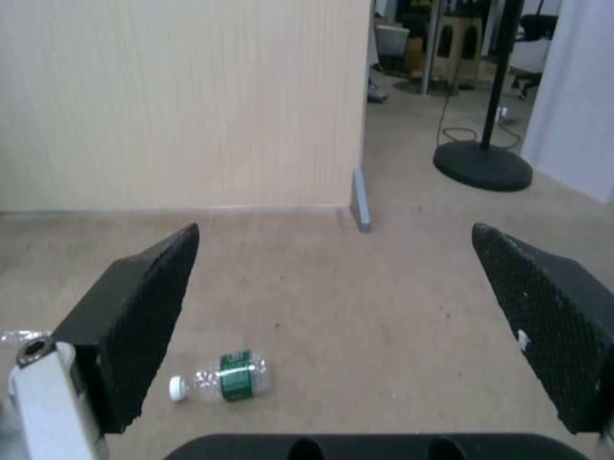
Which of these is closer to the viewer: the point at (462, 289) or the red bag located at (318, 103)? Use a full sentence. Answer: I don't see a red bag.
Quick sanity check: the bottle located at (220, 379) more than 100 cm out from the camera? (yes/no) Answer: no
